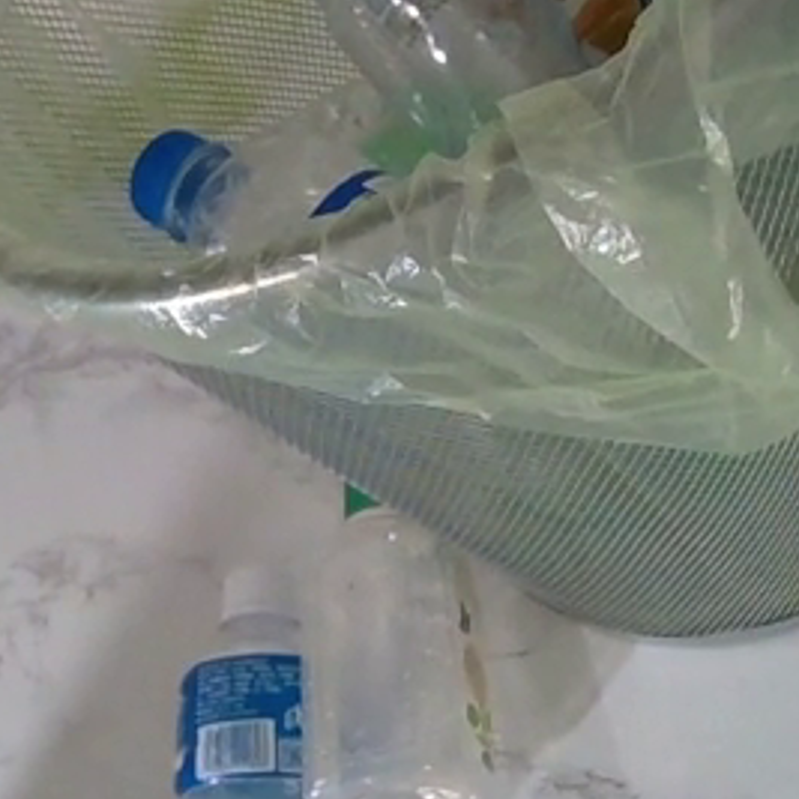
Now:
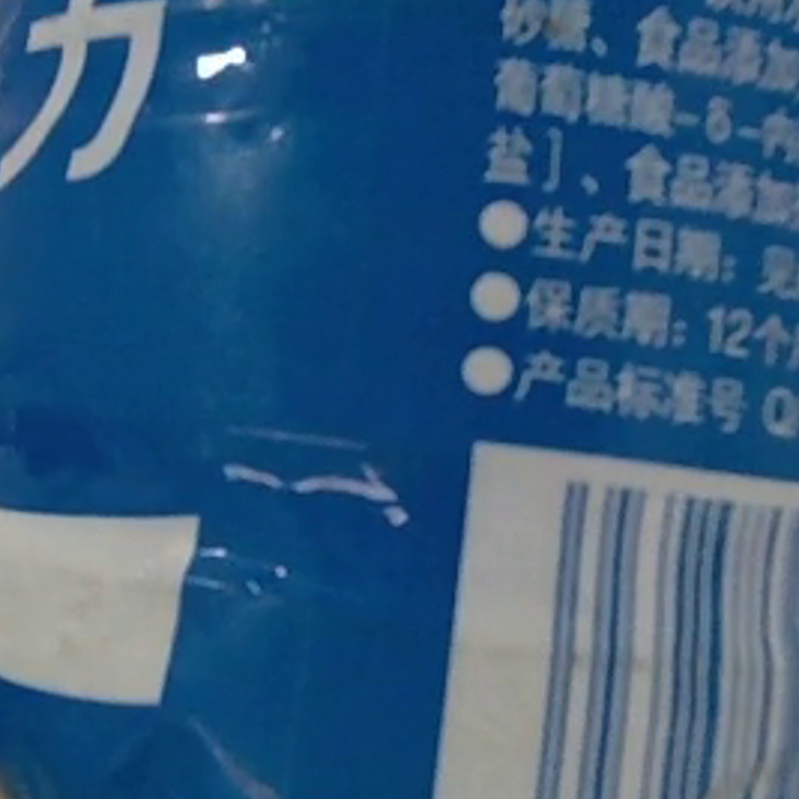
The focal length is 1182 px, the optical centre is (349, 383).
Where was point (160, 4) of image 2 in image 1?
out of view
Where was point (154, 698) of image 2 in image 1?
out of view
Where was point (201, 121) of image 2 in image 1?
out of view
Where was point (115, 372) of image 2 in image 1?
out of view
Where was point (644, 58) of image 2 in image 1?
out of view
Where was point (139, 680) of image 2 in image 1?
out of view
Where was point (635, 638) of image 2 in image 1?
out of view
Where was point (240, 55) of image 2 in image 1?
out of view
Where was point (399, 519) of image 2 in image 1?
out of view
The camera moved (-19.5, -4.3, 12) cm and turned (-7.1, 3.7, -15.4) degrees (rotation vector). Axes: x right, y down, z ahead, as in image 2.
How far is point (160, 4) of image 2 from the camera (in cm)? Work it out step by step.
In image 1: out of view, so can't triangulate
Depth ~ 6.3 cm
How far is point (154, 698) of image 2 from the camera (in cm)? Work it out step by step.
In image 1: out of view, so can't triangulate
Depth ~ 6.0 cm
